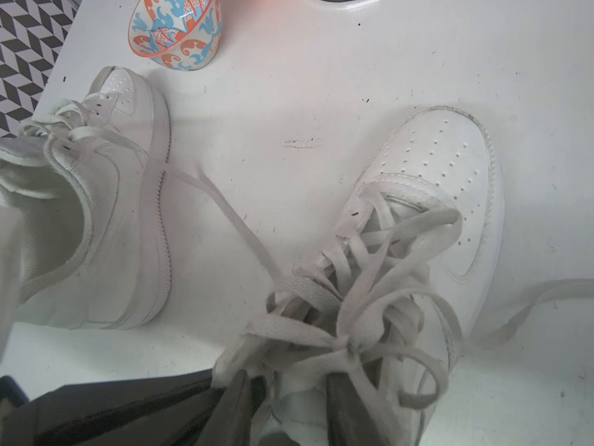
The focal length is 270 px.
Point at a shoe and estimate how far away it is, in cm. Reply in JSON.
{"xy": [79, 171], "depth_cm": 19.3}
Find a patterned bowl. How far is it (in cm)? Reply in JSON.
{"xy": [174, 27], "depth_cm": 33.5}
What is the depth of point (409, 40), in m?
0.238
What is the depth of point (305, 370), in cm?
8.5
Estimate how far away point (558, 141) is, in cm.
17.9
